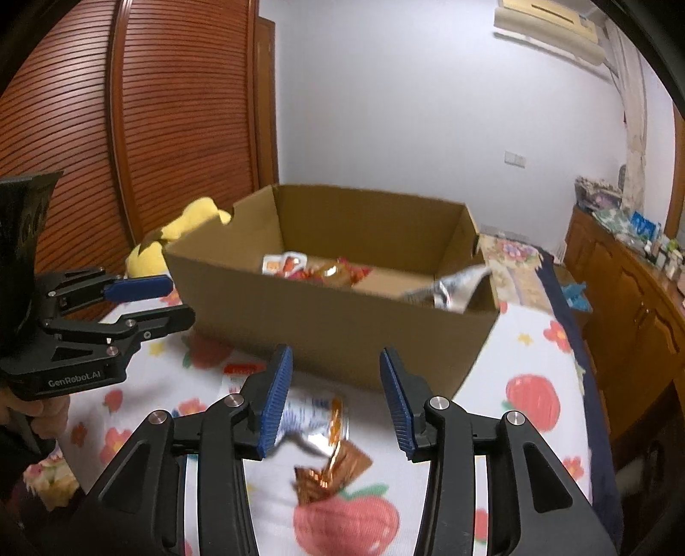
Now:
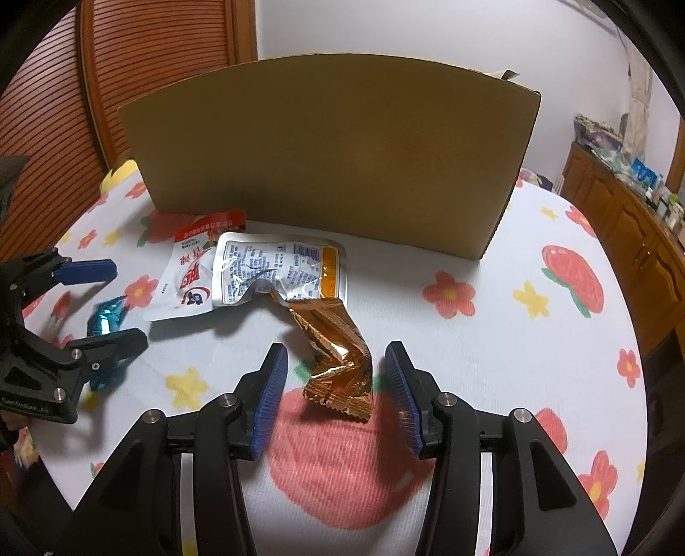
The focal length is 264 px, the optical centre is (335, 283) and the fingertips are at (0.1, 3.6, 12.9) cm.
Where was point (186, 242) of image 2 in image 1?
[233, 377]
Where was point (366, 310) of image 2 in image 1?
[361, 446]
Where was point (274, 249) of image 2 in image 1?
[298, 402]
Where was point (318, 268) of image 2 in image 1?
[329, 416]
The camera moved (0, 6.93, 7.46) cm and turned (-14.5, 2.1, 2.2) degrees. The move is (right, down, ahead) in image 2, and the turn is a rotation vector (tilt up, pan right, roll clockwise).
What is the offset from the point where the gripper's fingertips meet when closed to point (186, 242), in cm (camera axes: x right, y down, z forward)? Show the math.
Same point in image 1: (233, 377)
Lens distortion: too large to triangulate
Estimated depth: about 17.2 cm
Right of the camera: about -11.1 cm
Down from the camera: about -3.0 cm
Offset = (right, down, depth) - fingertips = (-11.1, -3.0, 17.2) - (0.1, 3.6, 12.9) = (-11.2, -6.6, 4.3) cm
Between the fingers? no
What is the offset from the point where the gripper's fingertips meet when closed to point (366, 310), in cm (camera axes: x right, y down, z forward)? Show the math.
Same point in image 1: (361, 446)
Lens distortion: too large to triangulate
Estimated depth: about 14.4 cm
Right of the camera = (x - centre x) * depth / focal length = (366 - 335) * 14.4 / 264 = 1.7 cm
Down from the camera = (y - centre y) * depth / focal length = (310 - 283) * 14.4 / 264 = 1.5 cm
Offset = (right, down, depth) - fingertips = (1.7, 1.5, 14.4) - (0.1, 3.6, 12.9) = (1.6, -2.1, 1.5) cm
Between the fingers? no
